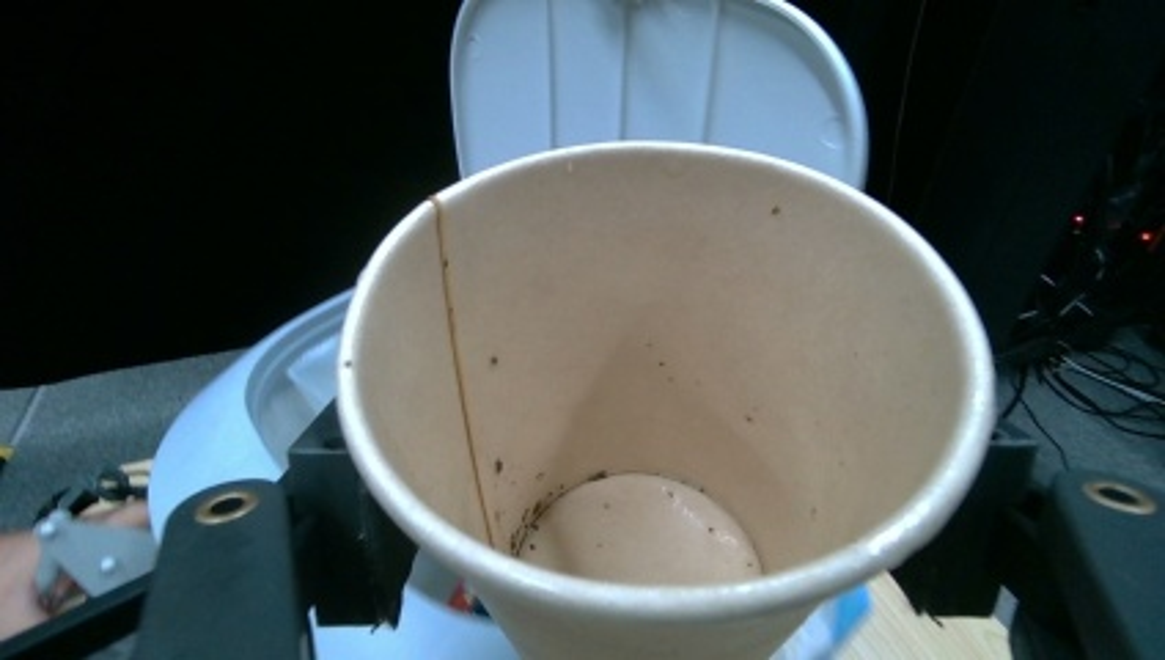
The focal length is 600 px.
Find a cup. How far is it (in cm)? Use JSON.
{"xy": [666, 380], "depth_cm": 11.8}
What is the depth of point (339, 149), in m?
1.34
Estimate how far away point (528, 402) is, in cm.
11.2
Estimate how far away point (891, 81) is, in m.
1.21
